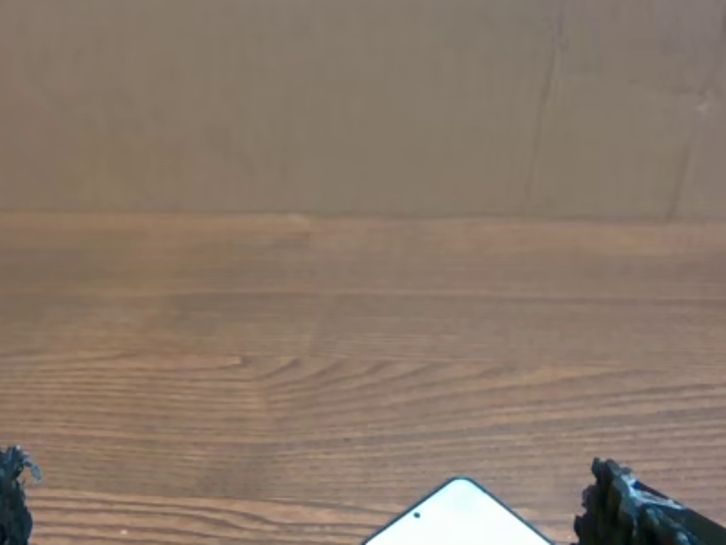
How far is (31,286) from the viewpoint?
1.567 ft

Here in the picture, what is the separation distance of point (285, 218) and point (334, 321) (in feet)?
0.664

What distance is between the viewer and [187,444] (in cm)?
32.7

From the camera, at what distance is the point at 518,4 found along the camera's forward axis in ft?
1.774

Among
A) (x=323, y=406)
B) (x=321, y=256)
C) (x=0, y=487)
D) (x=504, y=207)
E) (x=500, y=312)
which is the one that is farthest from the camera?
(x=504, y=207)

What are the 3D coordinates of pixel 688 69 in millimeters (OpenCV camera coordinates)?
(295, -184, 567)

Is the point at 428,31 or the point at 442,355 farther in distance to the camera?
the point at 428,31

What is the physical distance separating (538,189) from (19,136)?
0.541m

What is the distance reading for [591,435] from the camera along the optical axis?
347mm

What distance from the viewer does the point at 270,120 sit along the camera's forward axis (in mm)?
583

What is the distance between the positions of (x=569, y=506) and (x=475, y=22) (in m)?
0.421

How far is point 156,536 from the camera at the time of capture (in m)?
0.273

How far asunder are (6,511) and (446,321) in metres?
0.383

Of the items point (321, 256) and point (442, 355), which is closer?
point (442, 355)

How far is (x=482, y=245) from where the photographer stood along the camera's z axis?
56.5cm

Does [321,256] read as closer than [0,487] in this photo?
No

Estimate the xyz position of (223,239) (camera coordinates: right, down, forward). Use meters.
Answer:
(-0.137, -0.032, 0.568)

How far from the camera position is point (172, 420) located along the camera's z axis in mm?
344

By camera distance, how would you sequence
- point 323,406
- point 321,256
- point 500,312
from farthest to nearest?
point 321,256, point 500,312, point 323,406

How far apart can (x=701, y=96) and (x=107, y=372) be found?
1.874ft

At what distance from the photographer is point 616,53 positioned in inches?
22.03

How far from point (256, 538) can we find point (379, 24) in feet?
1.478

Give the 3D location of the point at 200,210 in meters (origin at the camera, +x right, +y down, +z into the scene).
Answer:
(-0.177, -0.066, 0.626)
